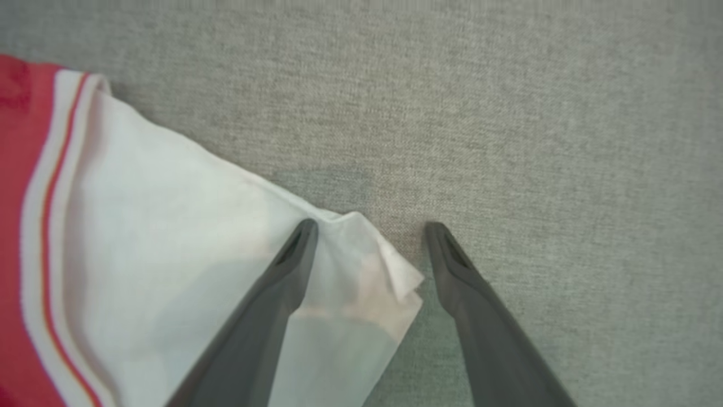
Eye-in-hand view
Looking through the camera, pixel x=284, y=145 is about 9.0 centimeters away.
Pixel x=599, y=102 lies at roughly 9.8 centimeters from the camera.
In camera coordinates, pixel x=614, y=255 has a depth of 10.2 centimeters.
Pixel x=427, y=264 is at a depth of 9.6 centimeters.
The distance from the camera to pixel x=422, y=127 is 9.3 centimeters.
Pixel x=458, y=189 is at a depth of 9.5 centimeters.
